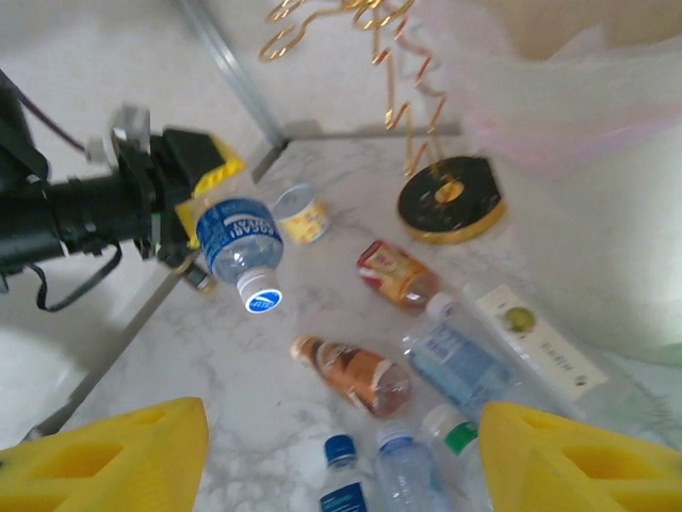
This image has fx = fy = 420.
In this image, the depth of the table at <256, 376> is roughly 552 millimeters.
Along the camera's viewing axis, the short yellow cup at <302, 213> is 634 millimeters out.
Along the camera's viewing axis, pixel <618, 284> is 289 millimeters out.
